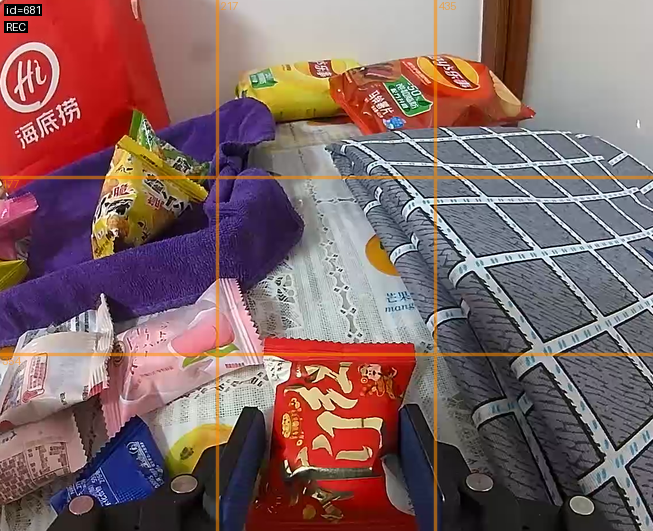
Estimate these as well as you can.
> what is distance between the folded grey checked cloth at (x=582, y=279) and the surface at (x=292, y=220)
14.6 cm
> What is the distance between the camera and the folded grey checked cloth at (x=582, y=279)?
12.3 cm
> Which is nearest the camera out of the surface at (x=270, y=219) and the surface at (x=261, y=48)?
the surface at (x=270, y=219)
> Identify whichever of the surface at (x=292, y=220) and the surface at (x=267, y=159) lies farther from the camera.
the surface at (x=267, y=159)
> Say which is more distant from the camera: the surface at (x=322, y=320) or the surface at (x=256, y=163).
the surface at (x=256, y=163)
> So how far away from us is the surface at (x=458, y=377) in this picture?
11.8 cm
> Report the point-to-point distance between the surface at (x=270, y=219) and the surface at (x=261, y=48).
36.2 cm
